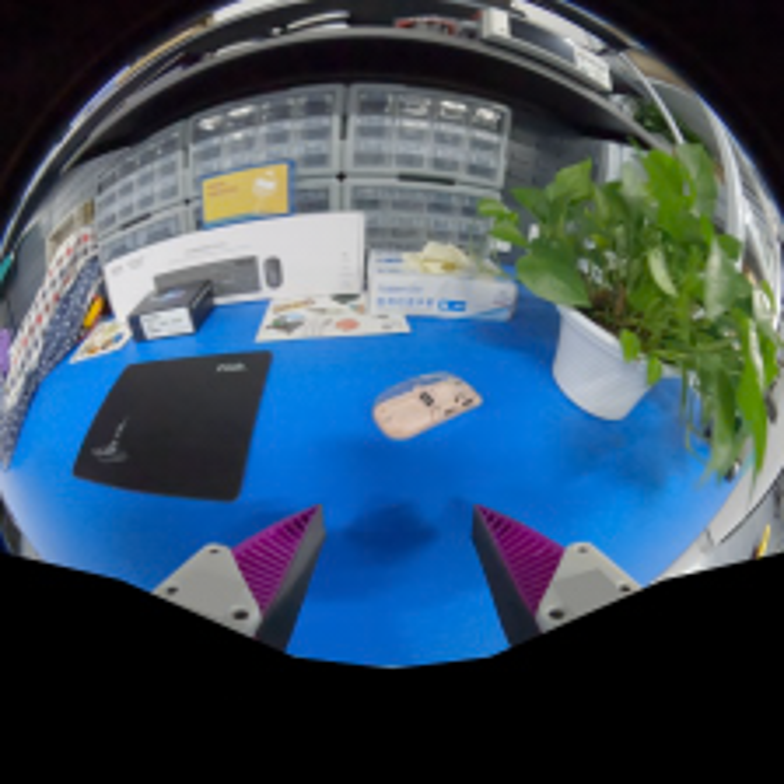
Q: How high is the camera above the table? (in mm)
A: It's 214 millimeters up.
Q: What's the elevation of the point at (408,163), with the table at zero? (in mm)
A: It's 227 millimeters up.
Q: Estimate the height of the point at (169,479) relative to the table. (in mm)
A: It's 0 millimeters up.
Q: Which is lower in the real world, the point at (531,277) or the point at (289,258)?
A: The point at (289,258) is lower.
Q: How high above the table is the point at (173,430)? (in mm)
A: It's 0 millimeters up.
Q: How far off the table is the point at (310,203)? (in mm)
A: It's 154 millimeters up.
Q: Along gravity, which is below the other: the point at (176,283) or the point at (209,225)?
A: It's the point at (176,283).
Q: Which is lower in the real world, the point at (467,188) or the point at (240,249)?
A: The point at (240,249) is lower.
